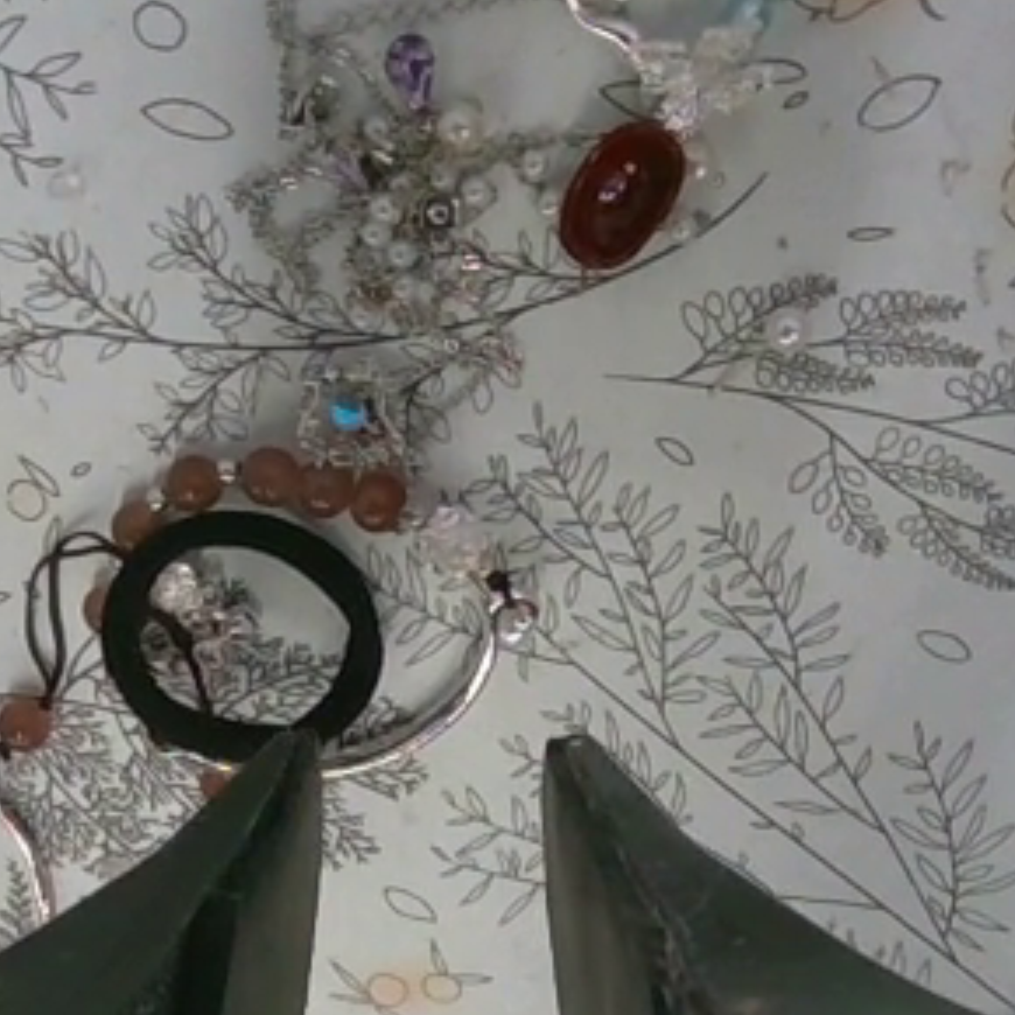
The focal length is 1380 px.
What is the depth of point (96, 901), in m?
0.098
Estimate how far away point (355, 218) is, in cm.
17.4
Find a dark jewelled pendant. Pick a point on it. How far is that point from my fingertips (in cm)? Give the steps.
Where the fingertips would meet: pixel (433, 765), depth: about 14.9 cm
Dark jewelled pendant: pixel (624, 190), depth: about 16.5 cm
Forward = object depth - fingertip depth = 16.5 - 14.9 = 1.6 cm
Right of the fingertips: about 2.3 cm
Down from the fingertips: about -6.7 cm
Total distance = sqrt(forward^2 + right^2 + down^2) = sqrt(1.6^2 + 2.3^2 + (-6.7)^2) = 7.3 cm
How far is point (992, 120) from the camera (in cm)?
16.2
